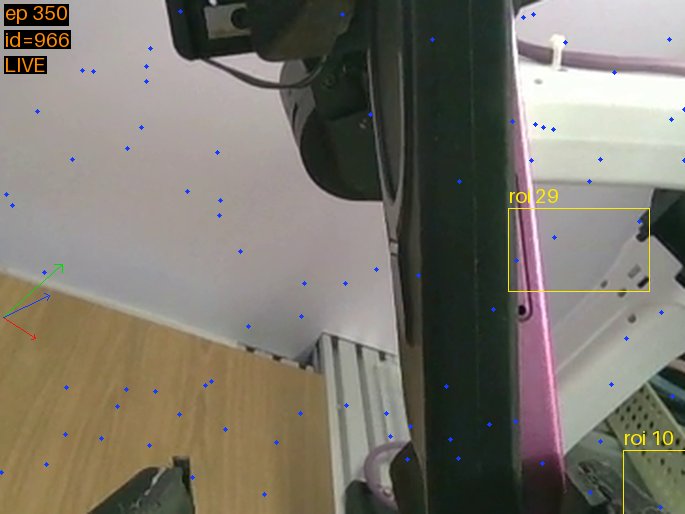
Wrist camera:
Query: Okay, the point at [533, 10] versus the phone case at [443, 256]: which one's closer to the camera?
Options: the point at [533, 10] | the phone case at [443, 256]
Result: the phone case at [443, 256]
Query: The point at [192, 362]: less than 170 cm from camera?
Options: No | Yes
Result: Yes
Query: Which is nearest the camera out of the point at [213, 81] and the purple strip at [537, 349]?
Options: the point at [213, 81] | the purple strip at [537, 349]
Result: the purple strip at [537, 349]
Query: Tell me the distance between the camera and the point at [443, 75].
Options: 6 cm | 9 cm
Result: 9 cm
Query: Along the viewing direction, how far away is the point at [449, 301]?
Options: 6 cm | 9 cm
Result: 9 cm
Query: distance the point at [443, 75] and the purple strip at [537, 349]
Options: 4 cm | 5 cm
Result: 4 cm
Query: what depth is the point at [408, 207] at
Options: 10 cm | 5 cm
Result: 10 cm
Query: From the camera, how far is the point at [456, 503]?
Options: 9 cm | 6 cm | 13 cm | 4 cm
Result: 9 cm
